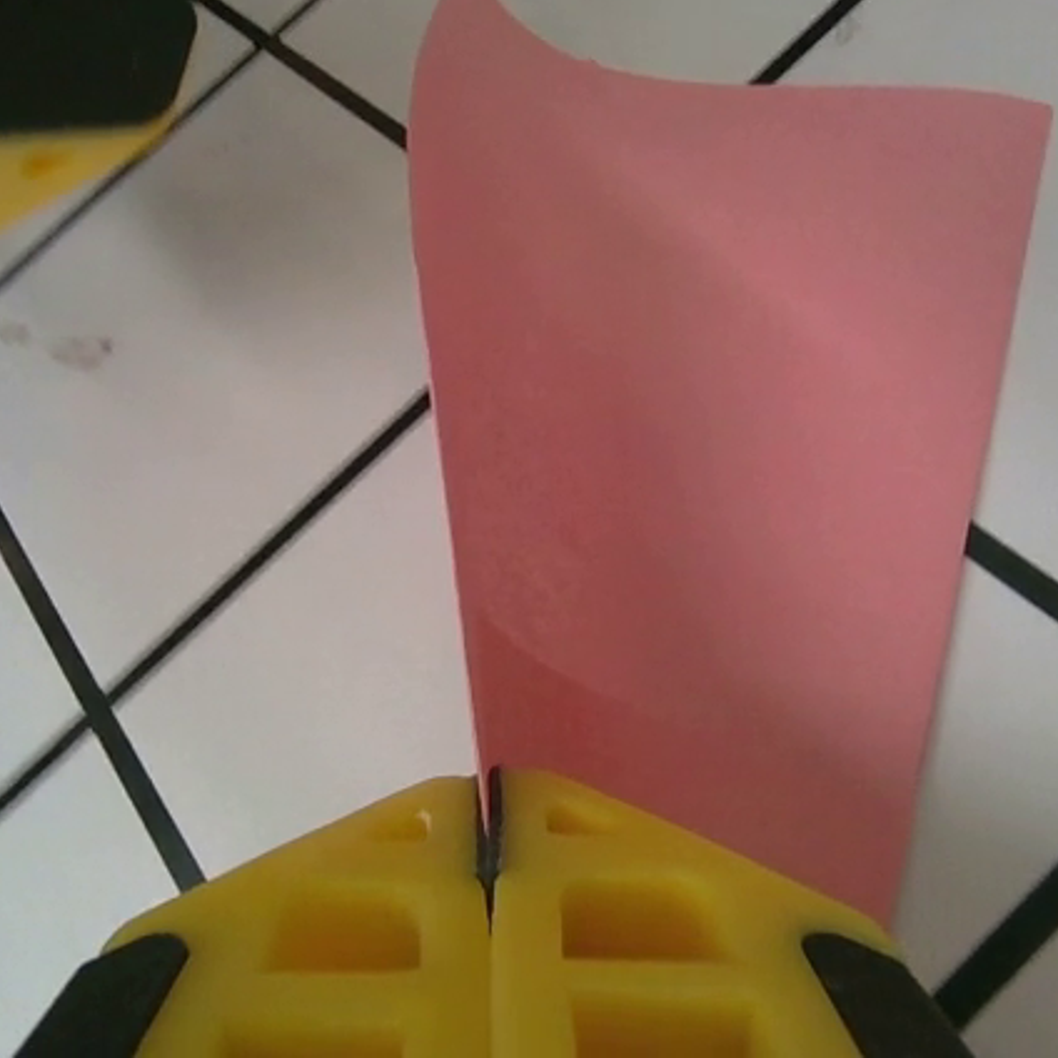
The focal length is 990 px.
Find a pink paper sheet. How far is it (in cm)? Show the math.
Pixel: (717, 308)
Edge pixels: (436, 396), (972, 502)
Size in pixels = sqrt((972 - 436)^2 + (502 - 396)^2) = 546 px
Actual size: about 7.4 cm
Distance = focal length * actual size / size in pixels = 990 * 7.4 / 546 = 13.4 cm
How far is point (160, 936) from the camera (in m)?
0.06
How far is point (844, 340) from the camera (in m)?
0.13
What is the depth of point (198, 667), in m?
0.14
